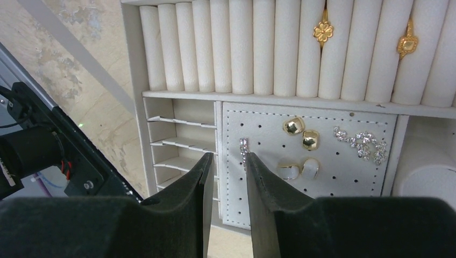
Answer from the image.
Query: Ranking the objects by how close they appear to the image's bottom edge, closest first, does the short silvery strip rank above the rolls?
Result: yes
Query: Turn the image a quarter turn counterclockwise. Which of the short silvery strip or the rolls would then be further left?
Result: the rolls
